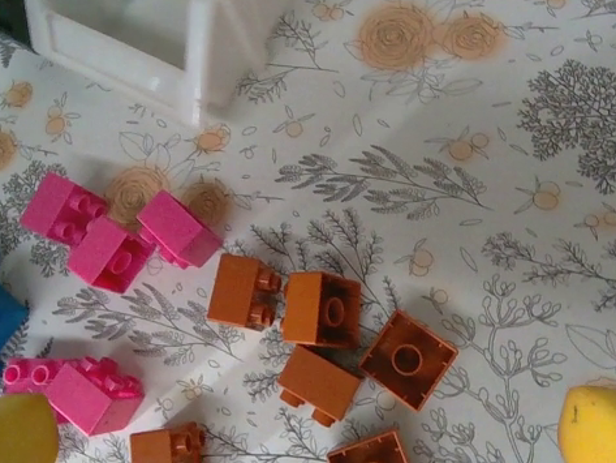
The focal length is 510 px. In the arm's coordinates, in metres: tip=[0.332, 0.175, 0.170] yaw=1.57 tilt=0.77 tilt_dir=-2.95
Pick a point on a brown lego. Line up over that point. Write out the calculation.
Brown lego: at (409, 360)
Going straight down, the gripper lands at: (367, 399)
Error right in the image ≈ 0.021 m
Error up in the image ≈ 0.016 m
Image right, in the arm's axes = (cos(yaw), sin(yaw)) = (cos(1.57), sin(1.57)) = (0.001, 1.000)
Image up, in the arm's axes = (-sin(yaw), cos(yaw)) = (-1.000, 0.001)
Move = error right × image right + error up × image up = 0.021 × (0.001, 1.000) + 0.016 × (-1.000, 0.001) = (-0.016, 0.021) m
Target = tip + move = (0.332, 0.175) + (-0.016, 0.021) = (0.316, 0.196) m
Distance to move = √((-0.016)² + 0.021²) = 0.026 m
Lined up before the move (within 0.02 m)? 0.026 ≥ 0.02, so no
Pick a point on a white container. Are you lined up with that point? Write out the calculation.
White container: at (160, 4)
Going straight down, the gripper lands at: (367, 399)
Error right in the image ≈ -0.116 m
Error up in the image ≈ 0.240 m
Image right, in the arm's axes = (cos(yaw), sin(yaw)) = (cos(1.57), sin(1.57)) = (0.001, 1.000)
Image up, in the arm's axes = (-sin(yaw), cos(yaw)) = (-1.000, 0.001)
Move = error right × image right + error up × image up = -0.116 × (0.001, 1.000) + 0.240 × (-1.000, 0.001) = (-0.240, -0.116) m
Target = tip + move = (0.332, 0.175) + (-0.240, -0.116) = (0.092, 0.059) m
Distance to move = √((-0.240)² + (-0.116)²) = 0.267 m
Lined up (within 0.02 m)? 0.267 ≥ 0.02, so no
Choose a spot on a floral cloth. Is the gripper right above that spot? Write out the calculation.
Floral cloth: at (473, 131)
Going straight down, the gripper lands at: (367, 399)
Error right in the image ≈ 0.063 m
Error up in the image ≈ 0.131 m
Image right, in the arm's axes = (cos(yaw), sin(yaw)) = (cos(1.57), sin(1.57)) = (0.001, 1.000)
Image up, in the arm's axes = (-sin(yaw), cos(yaw)) = (-1.000, 0.001)
Move = error right × image right + error up × image up = 0.063 × (0.001, 1.000) + 0.131 × (-1.000, 0.001) = (-0.131, 0.063) m
Target = tip + move = (0.332, 0.175) + (-0.131, 0.063) = (0.201, 0.238) m
Distance to move = √((-0.131)² + 0.063²) = 0.145 m
Lined up (within 0.02 m)? 0.145 ≥ 0.02, so no
